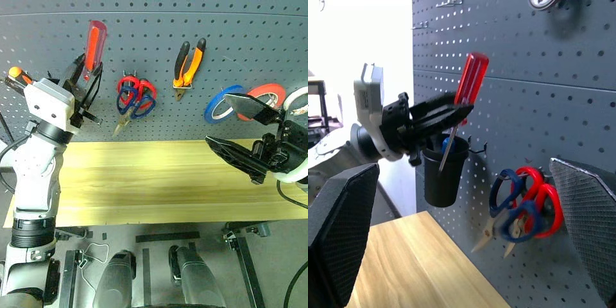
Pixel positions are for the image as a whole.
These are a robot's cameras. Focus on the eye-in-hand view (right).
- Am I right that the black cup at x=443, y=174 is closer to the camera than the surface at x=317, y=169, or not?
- No
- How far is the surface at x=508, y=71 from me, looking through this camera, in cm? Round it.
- 36cm
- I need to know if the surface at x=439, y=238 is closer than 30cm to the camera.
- No
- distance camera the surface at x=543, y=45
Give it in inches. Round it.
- 12in
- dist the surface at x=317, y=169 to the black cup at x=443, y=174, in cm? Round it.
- 20cm
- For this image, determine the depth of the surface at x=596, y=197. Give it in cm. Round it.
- 8cm
